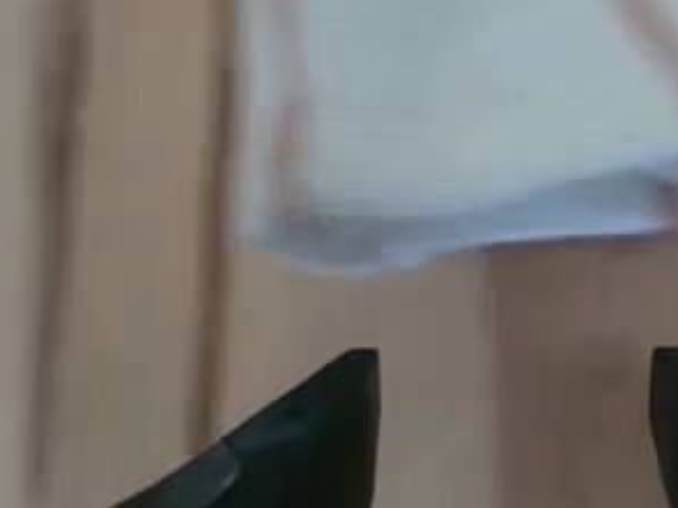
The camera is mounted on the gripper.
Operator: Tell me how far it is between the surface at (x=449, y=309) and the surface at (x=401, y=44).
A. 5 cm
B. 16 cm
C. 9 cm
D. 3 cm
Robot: A
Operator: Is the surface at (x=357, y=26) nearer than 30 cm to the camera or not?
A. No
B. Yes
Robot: B
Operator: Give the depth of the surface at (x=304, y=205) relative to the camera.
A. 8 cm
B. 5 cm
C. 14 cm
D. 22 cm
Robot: C
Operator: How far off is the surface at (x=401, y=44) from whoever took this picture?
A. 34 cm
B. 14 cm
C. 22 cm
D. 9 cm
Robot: B
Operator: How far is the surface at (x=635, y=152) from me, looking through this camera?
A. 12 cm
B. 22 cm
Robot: A
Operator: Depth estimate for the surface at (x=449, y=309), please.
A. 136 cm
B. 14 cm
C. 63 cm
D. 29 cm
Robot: B
